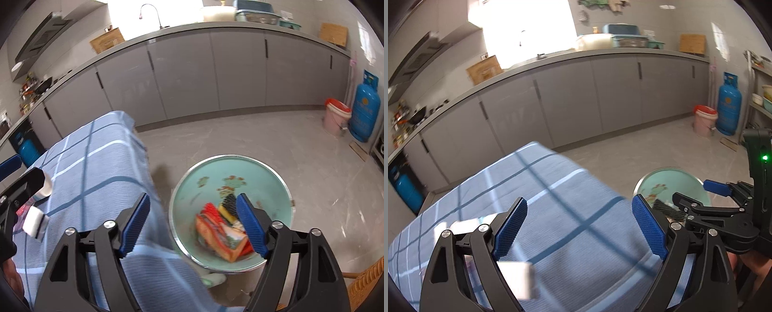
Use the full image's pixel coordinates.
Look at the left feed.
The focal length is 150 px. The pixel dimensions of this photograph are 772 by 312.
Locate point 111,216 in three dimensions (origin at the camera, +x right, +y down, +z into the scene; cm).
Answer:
(-9.0, 6.5, 13.7)

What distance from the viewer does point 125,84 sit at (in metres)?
0.917

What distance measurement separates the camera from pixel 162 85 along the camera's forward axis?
3.143ft

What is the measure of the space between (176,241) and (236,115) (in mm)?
1145

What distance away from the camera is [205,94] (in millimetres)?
1024

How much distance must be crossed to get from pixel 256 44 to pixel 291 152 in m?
0.787

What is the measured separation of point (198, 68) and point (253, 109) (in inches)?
22.09

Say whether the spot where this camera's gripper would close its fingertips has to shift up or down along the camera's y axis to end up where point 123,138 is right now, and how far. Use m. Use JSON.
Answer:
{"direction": "up", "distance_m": 0.076}

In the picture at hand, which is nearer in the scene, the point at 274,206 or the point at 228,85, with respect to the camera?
the point at 274,206

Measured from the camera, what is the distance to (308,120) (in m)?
0.994

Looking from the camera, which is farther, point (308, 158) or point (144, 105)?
point (144, 105)

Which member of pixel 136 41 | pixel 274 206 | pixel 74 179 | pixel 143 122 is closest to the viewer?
pixel 74 179

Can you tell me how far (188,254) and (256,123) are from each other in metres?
1.078

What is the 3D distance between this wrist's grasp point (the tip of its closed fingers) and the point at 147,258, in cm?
7.3

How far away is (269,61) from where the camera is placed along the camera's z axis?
2.673 ft

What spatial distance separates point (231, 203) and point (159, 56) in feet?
3.173

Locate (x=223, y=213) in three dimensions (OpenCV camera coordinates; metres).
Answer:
(0.078, 0.140, 0.347)

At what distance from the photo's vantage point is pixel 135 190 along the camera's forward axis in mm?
184

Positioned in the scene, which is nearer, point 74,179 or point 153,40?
point 74,179

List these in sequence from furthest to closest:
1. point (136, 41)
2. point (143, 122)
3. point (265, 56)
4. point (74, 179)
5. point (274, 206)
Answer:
point (143, 122), point (265, 56), point (136, 41), point (274, 206), point (74, 179)

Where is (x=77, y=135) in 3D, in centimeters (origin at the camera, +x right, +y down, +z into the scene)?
(-33.7, -6.5, 33.4)

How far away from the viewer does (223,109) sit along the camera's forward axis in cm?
112.1

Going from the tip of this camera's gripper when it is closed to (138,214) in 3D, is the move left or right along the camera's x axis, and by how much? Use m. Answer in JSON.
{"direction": "left", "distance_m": 0.036}

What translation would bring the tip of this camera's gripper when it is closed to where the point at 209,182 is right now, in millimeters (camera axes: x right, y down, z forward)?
(37, 20, 207)

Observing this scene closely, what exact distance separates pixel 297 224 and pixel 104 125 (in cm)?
81.2

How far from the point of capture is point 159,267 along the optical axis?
11.1 cm

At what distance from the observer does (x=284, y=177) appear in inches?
26.91
